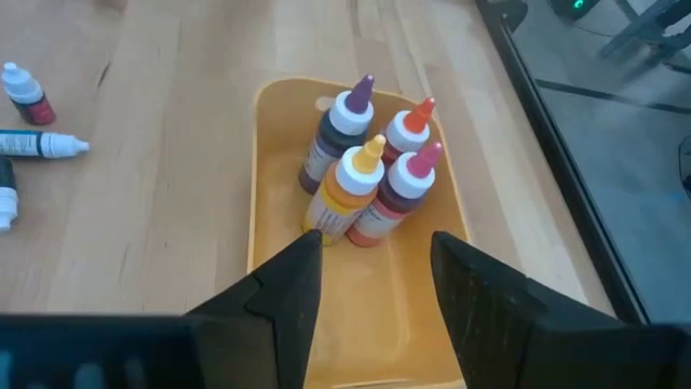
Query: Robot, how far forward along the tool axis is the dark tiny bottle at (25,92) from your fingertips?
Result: Around 13.9 centimeters forward.
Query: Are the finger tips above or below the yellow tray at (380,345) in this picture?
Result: In the picture, the finger tips are above the yellow tray at (380,345).
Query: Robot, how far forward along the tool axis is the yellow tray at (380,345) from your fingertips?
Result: Around 10.3 centimeters forward.
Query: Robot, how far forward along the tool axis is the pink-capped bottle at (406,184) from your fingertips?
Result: Around 10.9 centimeters forward.
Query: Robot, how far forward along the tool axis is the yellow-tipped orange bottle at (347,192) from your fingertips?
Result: Around 10.4 centimeters forward.
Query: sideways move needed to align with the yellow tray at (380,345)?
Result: For the yellow tray at (380,345): 1.6 centimeters to the right.
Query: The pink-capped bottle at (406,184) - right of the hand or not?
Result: Yes.
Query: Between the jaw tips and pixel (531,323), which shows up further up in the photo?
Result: The jaw tips are further up in the photo.
